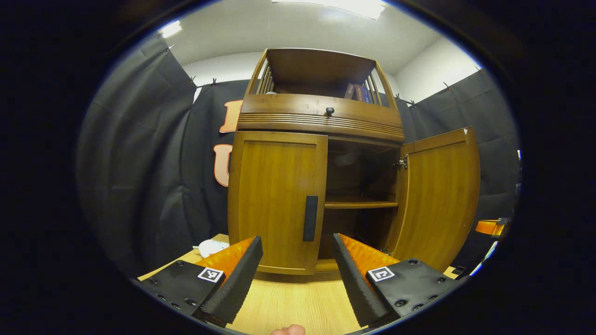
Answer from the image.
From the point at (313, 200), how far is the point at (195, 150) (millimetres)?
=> approximately 938 millimetres
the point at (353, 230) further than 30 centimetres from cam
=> yes
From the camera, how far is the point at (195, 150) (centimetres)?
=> approximately 87.1 centimetres
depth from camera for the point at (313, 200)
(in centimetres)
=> approximately 37.9 centimetres
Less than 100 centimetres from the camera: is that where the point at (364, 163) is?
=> yes
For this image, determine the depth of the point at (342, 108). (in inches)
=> approximately 17.1 inches
